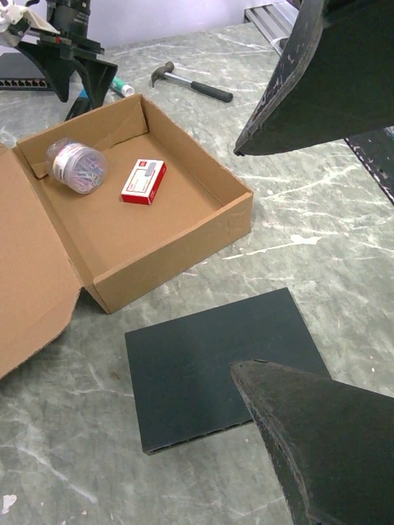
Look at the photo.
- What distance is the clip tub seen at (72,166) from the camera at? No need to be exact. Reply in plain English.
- Looks like 429 mm.
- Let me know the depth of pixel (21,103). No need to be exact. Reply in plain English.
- The camera is 628 mm from pixel (21,103).
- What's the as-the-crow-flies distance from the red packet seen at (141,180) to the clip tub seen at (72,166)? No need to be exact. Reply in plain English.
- Around 87 mm, point to point.
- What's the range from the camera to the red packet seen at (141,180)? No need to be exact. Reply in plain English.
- 454 mm or so.
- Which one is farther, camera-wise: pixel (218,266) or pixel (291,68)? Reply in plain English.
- It would be pixel (218,266).
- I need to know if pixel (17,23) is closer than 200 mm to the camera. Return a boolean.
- false
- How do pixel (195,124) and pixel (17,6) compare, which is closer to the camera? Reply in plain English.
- Closer: pixel (17,6)
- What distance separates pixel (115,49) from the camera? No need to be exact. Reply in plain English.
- Roughly 721 mm from the viewpoint.
